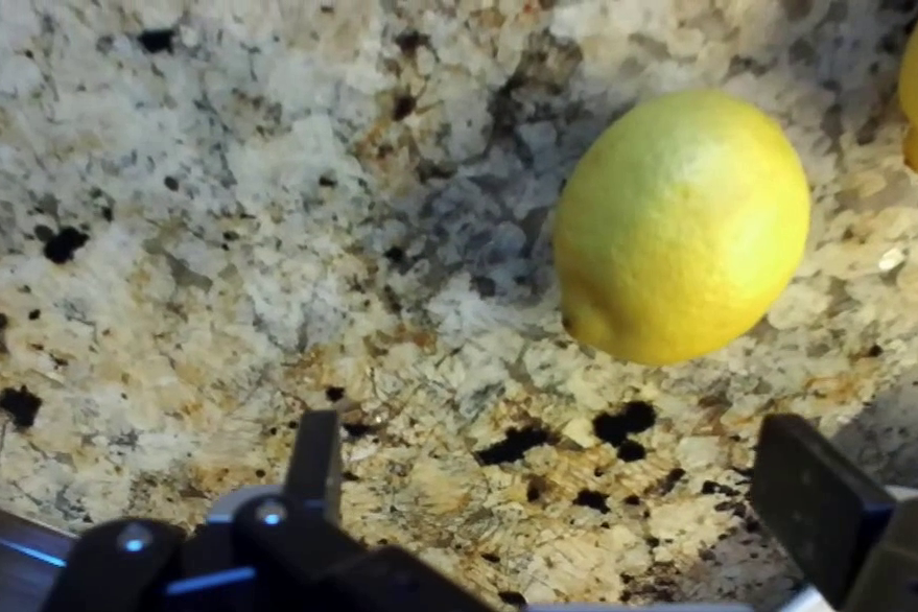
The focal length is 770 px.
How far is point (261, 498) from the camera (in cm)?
11.8
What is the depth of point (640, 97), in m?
0.212
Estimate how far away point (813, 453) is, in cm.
14.0
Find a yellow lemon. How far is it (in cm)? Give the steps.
Position in the image: (683, 210)
Endpoints: (663, 96), (700, 354)
Size in pixels = sqrt((700 - 663)^2 + (354 - 96)^2) = 261 px
Real size ≈ 6.2 cm
Depth = focal length * real size / size in pixels = 770 * 6.2 / 261 = 18.3 cm
